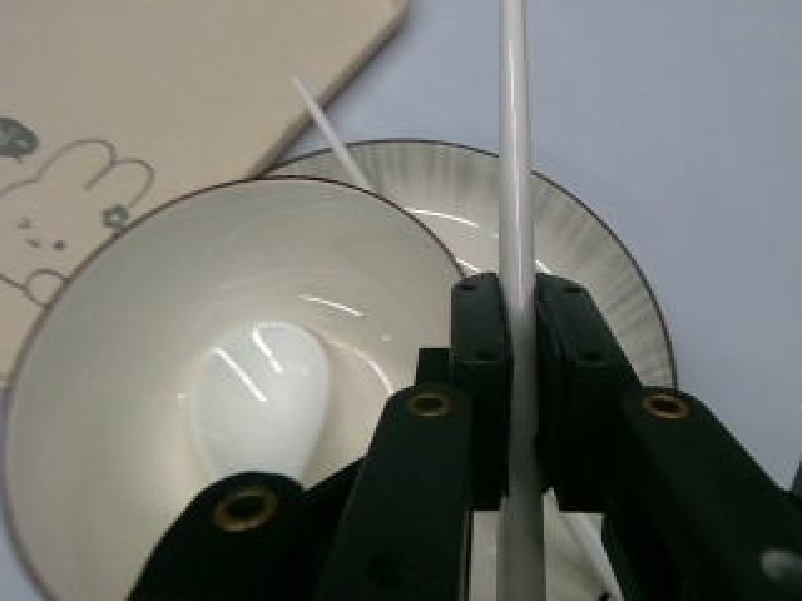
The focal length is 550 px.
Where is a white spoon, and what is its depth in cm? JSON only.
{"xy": [261, 389], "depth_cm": 19.2}
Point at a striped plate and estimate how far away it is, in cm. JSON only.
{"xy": [615, 264], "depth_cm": 19.1}
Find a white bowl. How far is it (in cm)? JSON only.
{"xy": [126, 301], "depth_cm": 15.1}
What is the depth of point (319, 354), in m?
0.198
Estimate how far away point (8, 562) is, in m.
0.178
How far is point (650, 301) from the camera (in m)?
0.182
